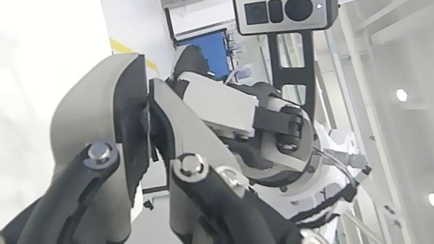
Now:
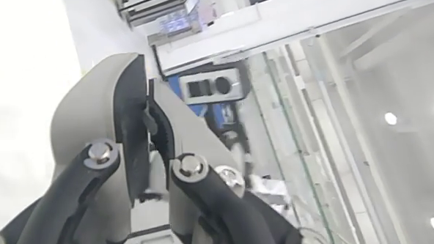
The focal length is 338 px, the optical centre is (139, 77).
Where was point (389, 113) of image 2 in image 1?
[401, 89]
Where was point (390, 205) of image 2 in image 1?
[390, 178]
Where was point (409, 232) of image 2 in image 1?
[406, 205]
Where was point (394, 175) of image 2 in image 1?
[398, 149]
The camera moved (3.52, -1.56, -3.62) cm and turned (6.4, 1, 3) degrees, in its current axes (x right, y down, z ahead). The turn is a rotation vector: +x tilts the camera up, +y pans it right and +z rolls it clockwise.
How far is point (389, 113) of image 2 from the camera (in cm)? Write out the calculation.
In image 1: (401, 89)
Lens distortion: small
With the camera's turn undone = (401, 89) rotated by (-6.4, -1, -3) degrees = (395, 113)
Shift in x = 395 - 389 = 6 px, too small to triangulate
Depth by eye ~ 358.0 cm
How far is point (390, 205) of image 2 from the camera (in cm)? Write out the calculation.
In image 1: (390, 178)
Lens distortion: too large to triangulate
Depth by eye ~ 388.4 cm
